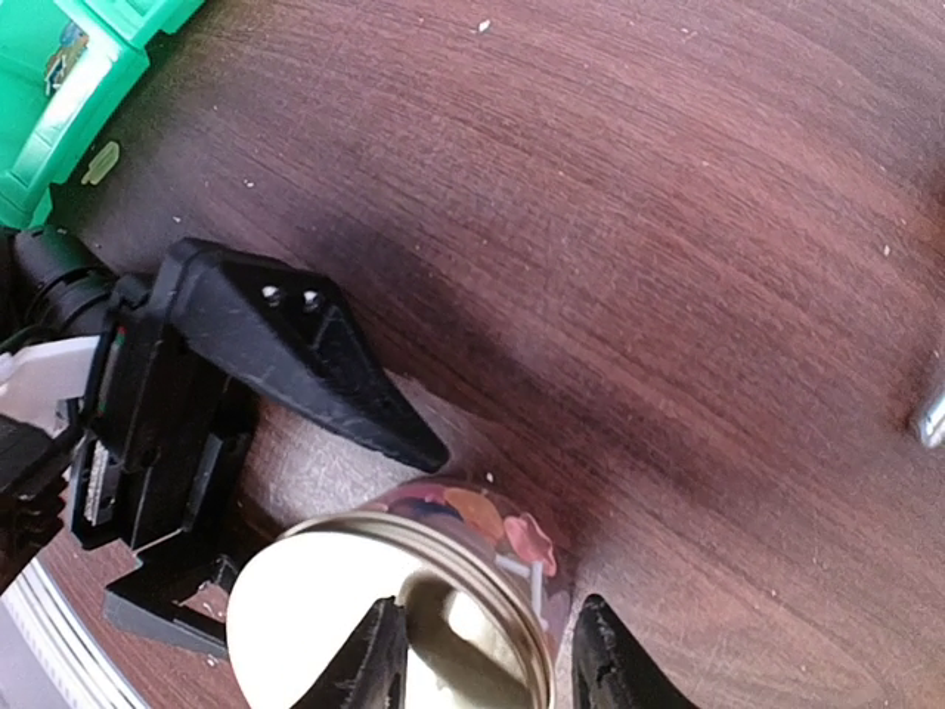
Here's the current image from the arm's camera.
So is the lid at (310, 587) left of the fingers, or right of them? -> left
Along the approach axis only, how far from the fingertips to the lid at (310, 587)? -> 0.9 cm
